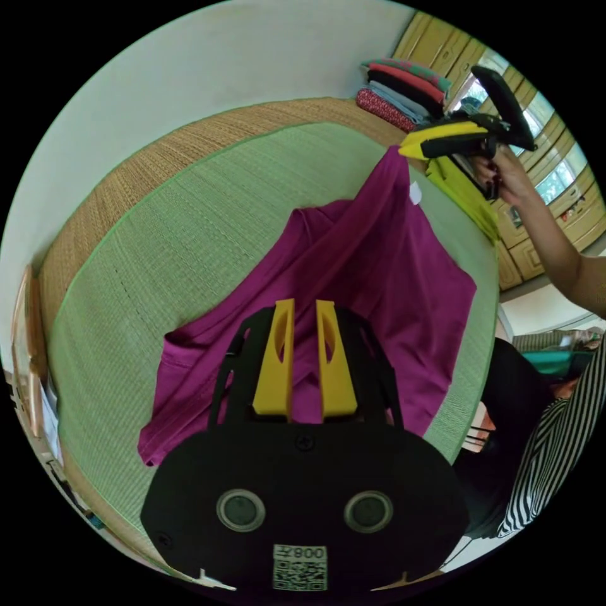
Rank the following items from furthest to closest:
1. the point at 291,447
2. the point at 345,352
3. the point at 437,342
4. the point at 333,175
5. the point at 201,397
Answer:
the point at 333,175 > the point at 437,342 > the point at 201,397 > the point at 345,352 > the point at 291,447

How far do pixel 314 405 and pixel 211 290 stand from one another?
182 mm

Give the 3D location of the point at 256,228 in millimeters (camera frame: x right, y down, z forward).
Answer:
(-70, -115, 234)

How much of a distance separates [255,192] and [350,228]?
16.7 centimetres

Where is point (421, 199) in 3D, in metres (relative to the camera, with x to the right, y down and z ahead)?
(0.303, -0.283, 0.349)

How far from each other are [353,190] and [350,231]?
0.13 m

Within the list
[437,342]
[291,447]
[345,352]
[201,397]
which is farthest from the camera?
[437,342]

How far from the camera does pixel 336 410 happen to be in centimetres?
6.2

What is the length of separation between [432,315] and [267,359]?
25.7 centimetres

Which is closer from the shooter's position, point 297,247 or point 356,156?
point 297,247

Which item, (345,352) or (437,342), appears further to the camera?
(437,342)

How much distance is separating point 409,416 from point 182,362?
296 mm

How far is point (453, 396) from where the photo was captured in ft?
0.68

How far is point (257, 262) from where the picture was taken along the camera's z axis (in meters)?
0.22

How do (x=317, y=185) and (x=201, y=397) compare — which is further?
(x=317, y=185)

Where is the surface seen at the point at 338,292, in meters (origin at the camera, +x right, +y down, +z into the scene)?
(0.041, -0.021, 0.219)

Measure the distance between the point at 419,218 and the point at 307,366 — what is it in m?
0.34

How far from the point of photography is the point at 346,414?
6.2 centimetres

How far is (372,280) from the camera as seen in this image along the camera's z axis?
0.23 meters

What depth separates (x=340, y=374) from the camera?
7.5 cm

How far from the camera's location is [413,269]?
0.24 m

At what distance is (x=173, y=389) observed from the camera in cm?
15.9

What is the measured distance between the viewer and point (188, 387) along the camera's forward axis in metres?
0.16
